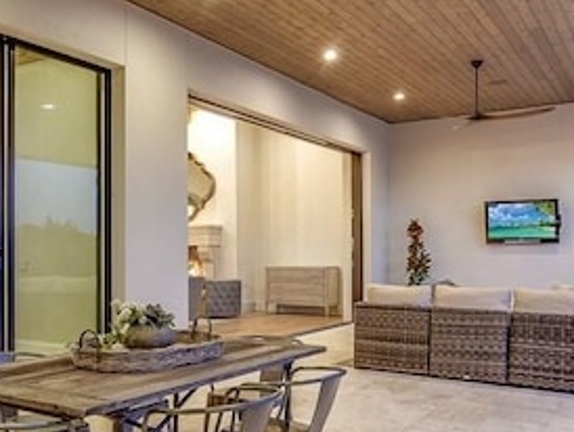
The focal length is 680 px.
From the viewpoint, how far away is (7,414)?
280 cm

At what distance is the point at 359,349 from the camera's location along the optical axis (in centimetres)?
674

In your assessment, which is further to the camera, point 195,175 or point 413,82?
point 195,175

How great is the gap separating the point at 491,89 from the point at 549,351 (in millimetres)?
4671

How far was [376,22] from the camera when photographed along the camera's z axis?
6665 mm

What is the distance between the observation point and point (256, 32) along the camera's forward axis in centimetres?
682

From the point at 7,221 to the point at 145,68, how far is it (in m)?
1.97

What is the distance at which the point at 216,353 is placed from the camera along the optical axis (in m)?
3.06

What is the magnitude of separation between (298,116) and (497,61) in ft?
7.76

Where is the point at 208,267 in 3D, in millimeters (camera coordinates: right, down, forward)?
(-1375, 876, 11519)

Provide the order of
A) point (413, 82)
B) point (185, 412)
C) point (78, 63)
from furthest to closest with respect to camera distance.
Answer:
point (413, 82) > point (78, 63) > point (185, 412)

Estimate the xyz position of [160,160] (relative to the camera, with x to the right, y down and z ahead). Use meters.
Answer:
(-1.17, -0.50, 6.14)

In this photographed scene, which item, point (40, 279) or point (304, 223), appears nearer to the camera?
point (40, 279)

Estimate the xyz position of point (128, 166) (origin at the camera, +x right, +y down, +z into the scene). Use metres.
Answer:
(-1.37, -0.42, 5.75)

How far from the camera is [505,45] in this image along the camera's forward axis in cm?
758

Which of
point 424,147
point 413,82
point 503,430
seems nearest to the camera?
point 503,430

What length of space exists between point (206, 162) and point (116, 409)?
9.78m

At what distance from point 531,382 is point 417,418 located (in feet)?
5.06

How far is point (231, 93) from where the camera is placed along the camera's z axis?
7.34 meters

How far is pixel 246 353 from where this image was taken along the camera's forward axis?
126 inches

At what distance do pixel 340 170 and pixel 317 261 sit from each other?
5.13 feet

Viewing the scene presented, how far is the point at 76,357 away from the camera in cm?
280

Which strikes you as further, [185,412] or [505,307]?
[505,307]
